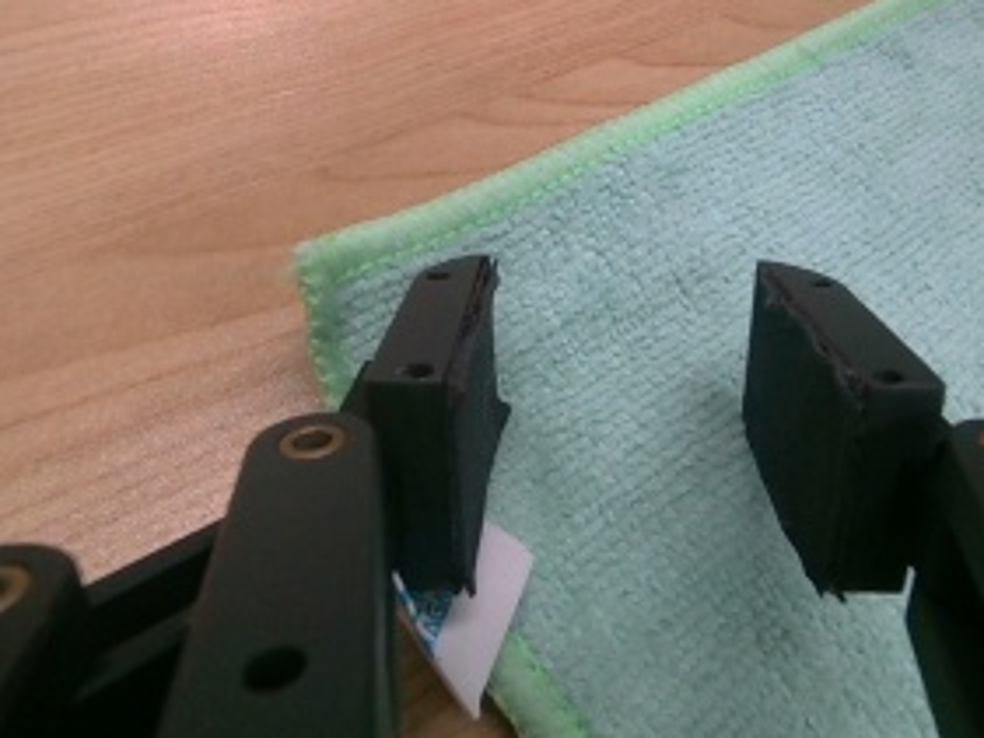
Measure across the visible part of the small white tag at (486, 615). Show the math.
Actual size ≈ 1.2 cm
Edges: (425, 655), (519, 594)
Size in the image = sqrt((519 - 425)^2 + (655 - 594)^2) = 112 px
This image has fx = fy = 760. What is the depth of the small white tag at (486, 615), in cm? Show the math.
Depth = focal length * actual size / size in the image = 760 * 1.2 / 112 = 8.1 cm
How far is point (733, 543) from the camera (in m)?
0.10
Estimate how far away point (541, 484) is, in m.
0.10
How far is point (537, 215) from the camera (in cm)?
12.7
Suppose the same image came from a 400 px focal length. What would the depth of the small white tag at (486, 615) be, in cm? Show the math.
Depth = focal length * actual size / size in the image = 400 * 1.2 / 112 = 4.3 cm
